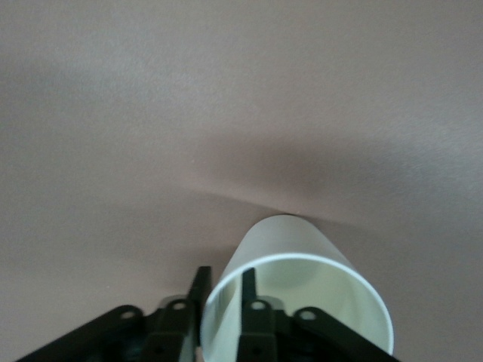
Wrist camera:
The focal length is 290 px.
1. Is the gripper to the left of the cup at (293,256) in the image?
Yes
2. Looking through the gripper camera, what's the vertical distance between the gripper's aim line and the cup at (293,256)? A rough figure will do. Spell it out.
Forty millimetres up
